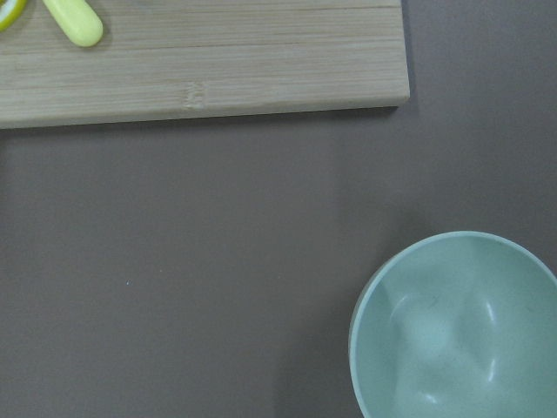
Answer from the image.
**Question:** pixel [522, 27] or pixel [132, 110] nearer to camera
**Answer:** Pixel [132, 110].

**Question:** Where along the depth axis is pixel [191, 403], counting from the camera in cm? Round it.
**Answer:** 26 cm.

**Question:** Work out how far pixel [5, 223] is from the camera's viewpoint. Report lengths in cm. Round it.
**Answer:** 26 cm.

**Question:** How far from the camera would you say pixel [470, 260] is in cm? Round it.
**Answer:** 26 cm.

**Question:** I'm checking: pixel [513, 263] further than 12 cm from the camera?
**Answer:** Yes.

